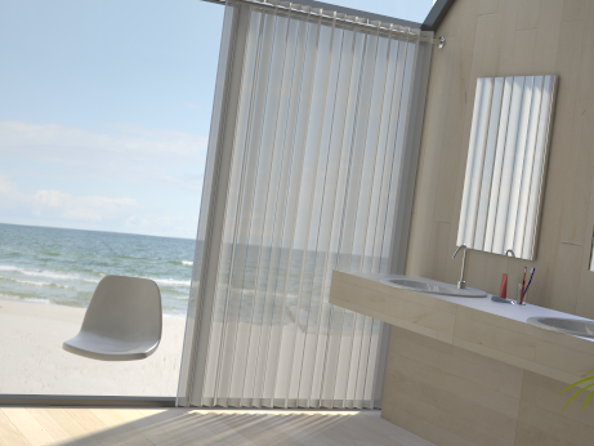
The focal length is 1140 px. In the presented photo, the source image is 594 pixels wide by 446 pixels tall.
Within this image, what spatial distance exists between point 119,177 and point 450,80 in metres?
10.3

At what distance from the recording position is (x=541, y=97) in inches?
208

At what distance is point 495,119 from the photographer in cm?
561

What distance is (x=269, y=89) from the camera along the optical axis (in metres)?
5.82

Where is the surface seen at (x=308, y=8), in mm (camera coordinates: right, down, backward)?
(61, -1095, -5824)

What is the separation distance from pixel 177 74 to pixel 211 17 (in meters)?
0.92

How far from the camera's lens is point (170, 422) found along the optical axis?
5518 millimetres

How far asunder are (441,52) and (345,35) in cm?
57

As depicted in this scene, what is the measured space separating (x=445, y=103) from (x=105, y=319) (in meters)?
2.12

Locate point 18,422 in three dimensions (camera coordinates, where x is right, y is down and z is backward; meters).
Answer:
(-1.22, 0.88, -5.21)

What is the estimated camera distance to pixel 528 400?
4977 millimetres

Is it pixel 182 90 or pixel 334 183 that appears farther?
pixel 182 90

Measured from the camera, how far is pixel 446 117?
6.07 metres

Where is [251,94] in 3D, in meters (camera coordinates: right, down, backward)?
(-0.22, -0.64, -5.74)

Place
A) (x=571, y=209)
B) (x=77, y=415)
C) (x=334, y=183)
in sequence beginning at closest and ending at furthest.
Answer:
(x=571, y=209) < (x=77, y=415) < (x=334, y=183)

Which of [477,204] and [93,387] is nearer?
[477,204]

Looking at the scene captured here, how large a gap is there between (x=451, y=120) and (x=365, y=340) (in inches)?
50.1

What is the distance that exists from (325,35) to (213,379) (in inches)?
72.6

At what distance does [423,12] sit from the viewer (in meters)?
16.2

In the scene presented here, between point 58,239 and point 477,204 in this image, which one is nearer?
point 477,204

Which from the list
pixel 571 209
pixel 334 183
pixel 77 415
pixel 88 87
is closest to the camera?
pixel 571 209

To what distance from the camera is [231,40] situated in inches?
223

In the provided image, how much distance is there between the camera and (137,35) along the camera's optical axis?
15744 millimetres
